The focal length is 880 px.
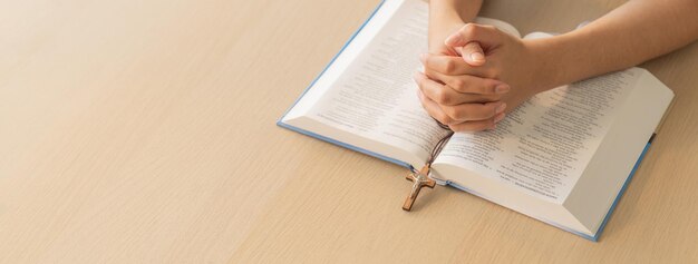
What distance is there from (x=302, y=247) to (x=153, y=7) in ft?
1.78

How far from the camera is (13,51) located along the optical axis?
1302 mm

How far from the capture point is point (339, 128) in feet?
3.64

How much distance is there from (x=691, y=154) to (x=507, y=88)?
9.6 inches

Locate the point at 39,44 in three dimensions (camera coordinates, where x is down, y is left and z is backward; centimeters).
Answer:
(-13, 46, -131)

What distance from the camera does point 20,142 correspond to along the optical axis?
1.17 metres

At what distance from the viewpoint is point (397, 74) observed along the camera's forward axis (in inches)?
46.7

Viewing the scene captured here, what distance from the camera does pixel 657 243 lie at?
3.26ft

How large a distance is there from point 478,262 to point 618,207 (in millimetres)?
183

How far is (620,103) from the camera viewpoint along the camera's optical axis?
111 cm

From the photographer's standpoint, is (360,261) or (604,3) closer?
(360,261)

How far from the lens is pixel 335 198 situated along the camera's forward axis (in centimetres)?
107

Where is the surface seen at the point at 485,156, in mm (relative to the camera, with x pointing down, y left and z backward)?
(29, -164, -1054)

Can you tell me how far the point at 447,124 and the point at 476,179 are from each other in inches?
3.3

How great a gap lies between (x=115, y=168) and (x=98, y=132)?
78 millimetres

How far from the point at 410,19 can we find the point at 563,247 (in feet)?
1.41

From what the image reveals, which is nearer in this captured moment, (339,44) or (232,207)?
(232,207)

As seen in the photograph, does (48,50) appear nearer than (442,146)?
No

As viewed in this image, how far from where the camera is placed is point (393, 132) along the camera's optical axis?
1.09 m

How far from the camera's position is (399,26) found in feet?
4.14

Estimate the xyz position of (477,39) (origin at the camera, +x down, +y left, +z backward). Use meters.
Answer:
(-0.11, -0.16, -1.06)
